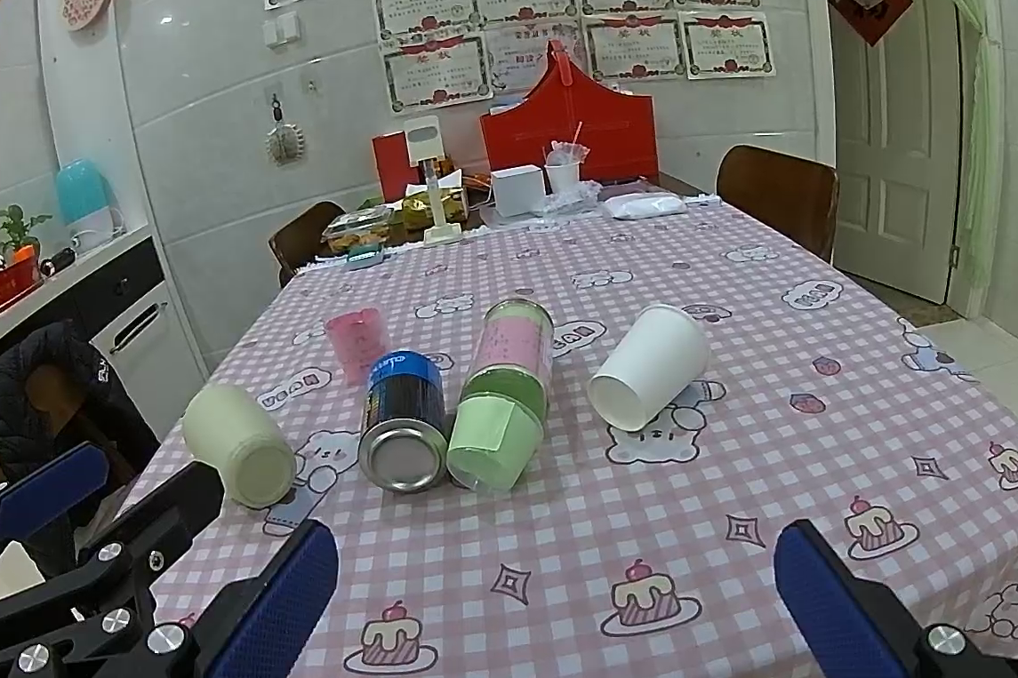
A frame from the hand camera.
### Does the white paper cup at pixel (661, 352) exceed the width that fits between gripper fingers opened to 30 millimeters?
yep

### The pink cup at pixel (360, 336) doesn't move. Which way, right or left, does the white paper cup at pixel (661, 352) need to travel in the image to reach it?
left

